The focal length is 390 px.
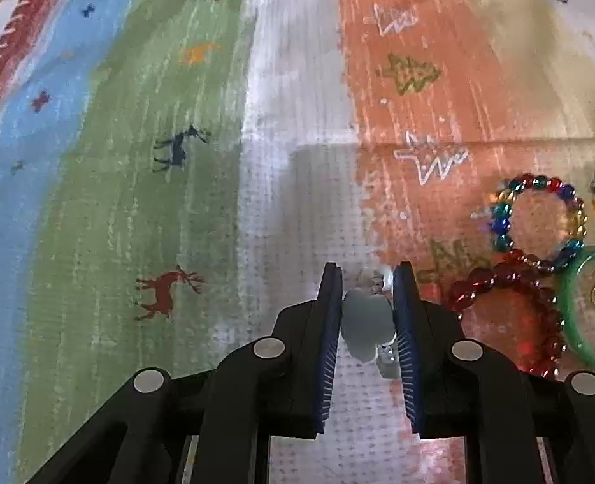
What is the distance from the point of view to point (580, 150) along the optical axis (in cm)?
20.0

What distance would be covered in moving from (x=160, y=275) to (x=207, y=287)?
25mm

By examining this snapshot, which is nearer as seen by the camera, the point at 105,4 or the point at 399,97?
the point at 399,97

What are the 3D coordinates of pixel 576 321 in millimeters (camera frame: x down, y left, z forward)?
(47, -139, 162)

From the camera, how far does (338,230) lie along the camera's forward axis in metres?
0.189

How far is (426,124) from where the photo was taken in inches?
8.44

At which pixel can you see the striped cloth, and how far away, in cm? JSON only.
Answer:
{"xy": [169, 80], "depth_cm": 23.6}

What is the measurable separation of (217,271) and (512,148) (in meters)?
0.181

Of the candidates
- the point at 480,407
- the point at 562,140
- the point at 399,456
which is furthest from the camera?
the point at 562,140

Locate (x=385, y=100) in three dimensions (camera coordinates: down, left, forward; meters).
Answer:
(-0.086, -0.053, 0.223)

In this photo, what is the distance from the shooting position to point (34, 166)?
216mm

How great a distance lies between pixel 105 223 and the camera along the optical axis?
19.7 cm

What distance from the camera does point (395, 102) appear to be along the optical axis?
0.222 metres

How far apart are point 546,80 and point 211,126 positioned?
0.236 meters

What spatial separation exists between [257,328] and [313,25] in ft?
0.696

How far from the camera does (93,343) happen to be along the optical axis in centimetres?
17.1

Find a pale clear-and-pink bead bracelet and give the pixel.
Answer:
[365,319]

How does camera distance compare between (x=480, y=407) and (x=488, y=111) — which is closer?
(x=480, y=407)

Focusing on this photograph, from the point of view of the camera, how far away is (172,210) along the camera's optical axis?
0.647ft
